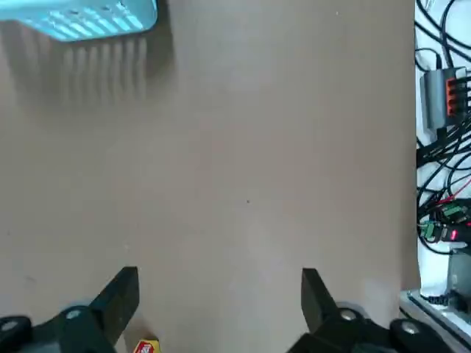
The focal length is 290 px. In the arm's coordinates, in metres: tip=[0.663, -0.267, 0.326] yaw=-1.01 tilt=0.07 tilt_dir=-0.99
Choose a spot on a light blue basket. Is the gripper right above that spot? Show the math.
Light blue basket: pixel (66, 20)
Where the gripper would land: (220, 186)
Gap right in the image ≈ -0.180 m
Gap up in the image ≈ 0.218 m
Image right, in the arm's axes = (cos(yaw), sin(yaw)) = (cos(-1.01), sin(-1.01)) = (0.532, -0.847)
Image up, in the arm's axes = (-sin(yaw), cos(yaw)) = (0.847, 0.532)
Move = gap right × image right + gap up × image up = -0.180 × (0.532, -0.847) + 0.218 × (0.847, 0.532) = (0.089, 0.268) m
Target = tip + move = (0.663, -0.267) + (0.089, 0.268) = (0.752, 0.001) m
Length of the move = √(0.089² + 0.268²) = 0.282 m
Lined up (within 0.02 m)? 0.282 ≥ 0.02, so no
